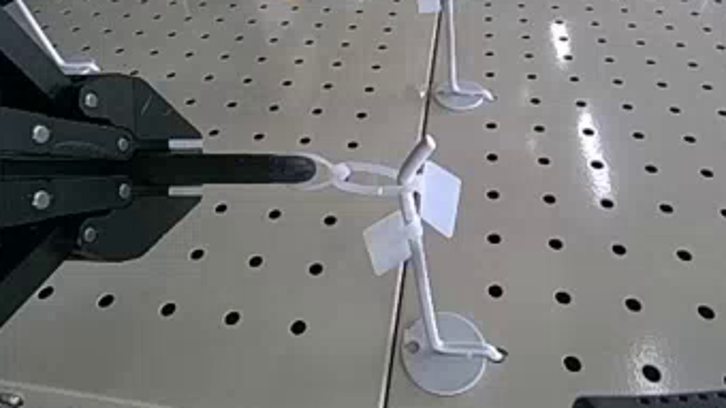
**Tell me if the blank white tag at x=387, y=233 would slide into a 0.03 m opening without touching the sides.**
yep

